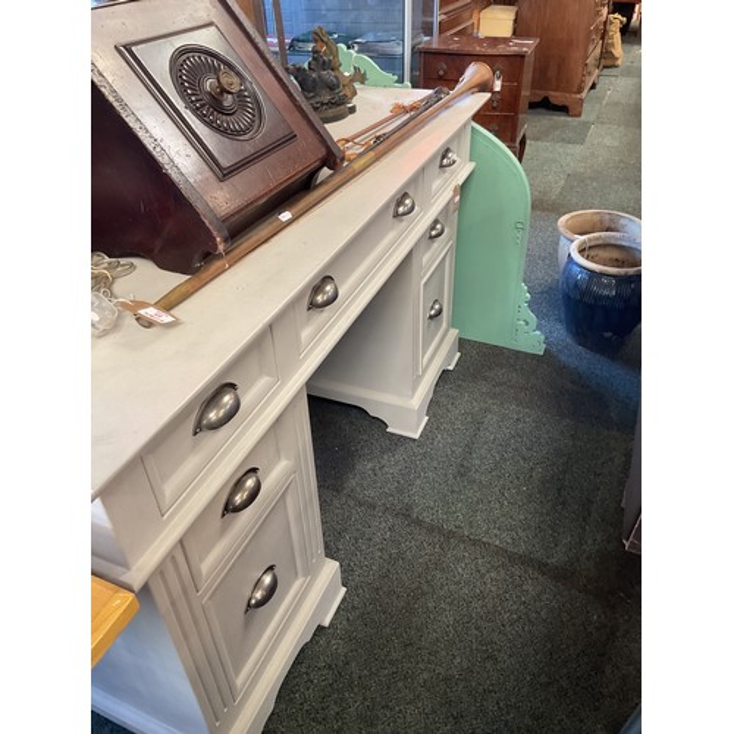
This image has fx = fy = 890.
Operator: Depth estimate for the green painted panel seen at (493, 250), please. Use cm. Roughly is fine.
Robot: 238 cm
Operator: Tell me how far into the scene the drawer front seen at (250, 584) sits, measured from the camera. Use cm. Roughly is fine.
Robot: 152 cm
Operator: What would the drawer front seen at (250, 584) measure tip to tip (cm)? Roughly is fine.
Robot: 40 cm
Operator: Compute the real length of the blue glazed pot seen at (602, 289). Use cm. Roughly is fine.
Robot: 32 cm
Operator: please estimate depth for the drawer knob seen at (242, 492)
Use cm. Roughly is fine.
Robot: 141 cm
